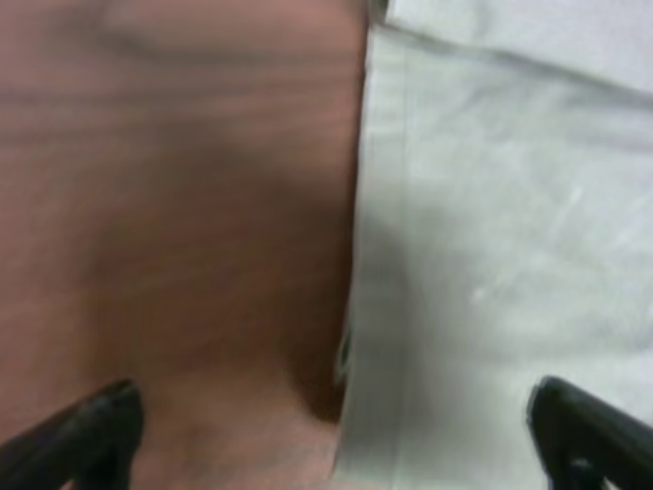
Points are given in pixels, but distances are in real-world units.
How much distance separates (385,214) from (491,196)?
4.7cm

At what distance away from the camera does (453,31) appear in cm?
20.3

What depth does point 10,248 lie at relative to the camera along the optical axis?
157mm

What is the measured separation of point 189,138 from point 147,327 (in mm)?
74

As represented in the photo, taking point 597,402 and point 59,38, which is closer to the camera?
point 597,402

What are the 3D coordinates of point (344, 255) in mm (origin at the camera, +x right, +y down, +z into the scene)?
(7, 4, 169)

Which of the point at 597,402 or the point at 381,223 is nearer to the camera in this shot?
the point at 597,402

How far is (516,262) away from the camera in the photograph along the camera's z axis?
0.577 feet

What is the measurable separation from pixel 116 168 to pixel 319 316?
0.095 metres

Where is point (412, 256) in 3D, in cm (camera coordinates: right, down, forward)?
(3.4, 0.5, 17.2)

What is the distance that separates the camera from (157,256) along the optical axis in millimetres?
161

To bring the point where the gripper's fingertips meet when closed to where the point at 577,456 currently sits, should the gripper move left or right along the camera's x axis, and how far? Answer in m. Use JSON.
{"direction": "right", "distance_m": 0.044}

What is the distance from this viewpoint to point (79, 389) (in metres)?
0.147

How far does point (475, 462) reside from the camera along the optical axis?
0.154m

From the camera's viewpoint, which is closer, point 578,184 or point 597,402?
point 597,402

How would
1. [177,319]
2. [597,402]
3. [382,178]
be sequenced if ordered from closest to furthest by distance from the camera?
[597,402]
[177,319]
[382,178]

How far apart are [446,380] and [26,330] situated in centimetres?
14.7

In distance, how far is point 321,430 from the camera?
5.96 inches

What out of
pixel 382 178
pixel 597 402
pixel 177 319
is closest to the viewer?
pixel 597 402

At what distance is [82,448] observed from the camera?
74 mm

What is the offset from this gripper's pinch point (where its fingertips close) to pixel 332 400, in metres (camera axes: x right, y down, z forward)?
(0.001, 0.021, 0.059)

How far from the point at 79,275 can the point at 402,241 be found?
4.65 inches

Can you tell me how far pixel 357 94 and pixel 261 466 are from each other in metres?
0.148

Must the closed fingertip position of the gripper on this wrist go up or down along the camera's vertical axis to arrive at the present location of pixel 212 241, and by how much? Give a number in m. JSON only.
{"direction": "up", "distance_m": 0.035}

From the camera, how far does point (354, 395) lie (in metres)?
0.156

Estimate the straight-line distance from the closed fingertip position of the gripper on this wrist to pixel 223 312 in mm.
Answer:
75

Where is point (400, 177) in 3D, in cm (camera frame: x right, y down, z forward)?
(3.0, -2.8, 18.0)
